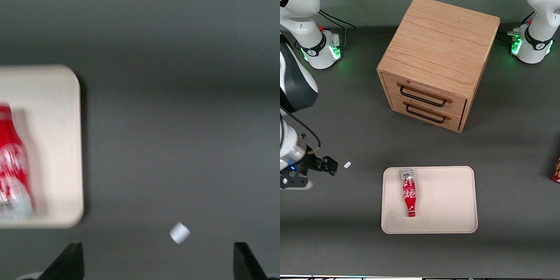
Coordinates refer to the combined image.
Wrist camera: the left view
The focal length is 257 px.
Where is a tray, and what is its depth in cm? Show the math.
Position in the image: (56, 132)
Edge pixels: (19, 66), (20, 227)
Size in the image = sqrt((20 - 19)^2 + (227 - 66)^2) = 161 px
True size: about 28.0 cm
Distance = focal length * true size / size in the image = 257 * 28.0 / 161 = 44.7 cm
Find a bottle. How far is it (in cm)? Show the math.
Position in the image: (9, 162)
Edge pixels: (0, 104), (17, 218)
Size in the image = sqrt((17 - 0)^2 + (218 - 104)^2) = 115 px
True size: about 18.8 cm
Distance = focal length * true size / size in the image = 257 * 18.8 / 115 = 42.0 cm
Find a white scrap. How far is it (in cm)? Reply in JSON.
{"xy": [179, 232], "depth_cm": 43.9}
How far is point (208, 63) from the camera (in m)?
0.433
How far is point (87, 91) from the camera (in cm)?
43.9
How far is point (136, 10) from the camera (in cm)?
43.5
